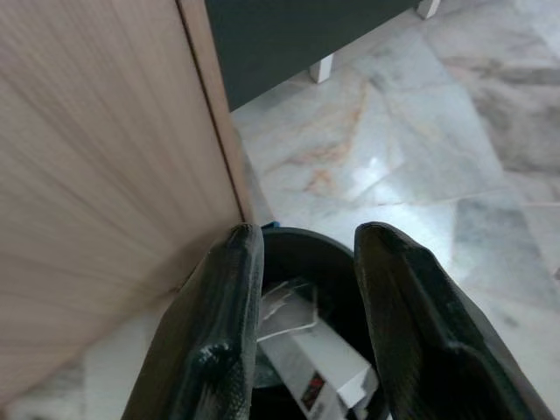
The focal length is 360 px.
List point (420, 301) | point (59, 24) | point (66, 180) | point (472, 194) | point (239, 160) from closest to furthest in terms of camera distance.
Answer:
point (420, 301) < point (59, 24) < point (66, 180) < point (239, 160) < point (472, 194)

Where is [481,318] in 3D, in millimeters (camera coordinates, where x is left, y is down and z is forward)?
(-35, 20, 62)

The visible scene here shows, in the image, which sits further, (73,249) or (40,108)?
(73,249)

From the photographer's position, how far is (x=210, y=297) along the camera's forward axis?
6.4 cm

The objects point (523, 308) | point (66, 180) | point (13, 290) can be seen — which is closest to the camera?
point (66, 180)

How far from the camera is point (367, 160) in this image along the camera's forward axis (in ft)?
2.85

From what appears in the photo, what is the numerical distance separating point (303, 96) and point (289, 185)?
10.13 inches

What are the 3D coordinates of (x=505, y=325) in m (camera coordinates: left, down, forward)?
(-0.461, 0.246, 0.731)

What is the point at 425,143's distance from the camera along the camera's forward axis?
888mm

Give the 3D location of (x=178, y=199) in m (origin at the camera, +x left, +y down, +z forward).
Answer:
(0.123, -0.009, 0.417)

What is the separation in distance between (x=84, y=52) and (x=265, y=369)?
53.7 centimetres

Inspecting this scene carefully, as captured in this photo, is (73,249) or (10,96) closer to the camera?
(10,96)

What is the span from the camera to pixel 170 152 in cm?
33.1

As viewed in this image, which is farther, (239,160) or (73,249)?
(239,160)

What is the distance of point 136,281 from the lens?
53.8cm

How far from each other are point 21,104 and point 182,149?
0.490 ft

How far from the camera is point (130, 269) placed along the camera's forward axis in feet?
1.61

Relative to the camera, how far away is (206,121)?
0.33m

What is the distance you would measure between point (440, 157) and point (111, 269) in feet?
2.52

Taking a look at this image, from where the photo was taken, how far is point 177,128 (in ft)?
1.02

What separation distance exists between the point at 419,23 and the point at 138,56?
1.04m

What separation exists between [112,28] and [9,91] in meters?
0.07

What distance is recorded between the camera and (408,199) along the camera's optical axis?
832mm
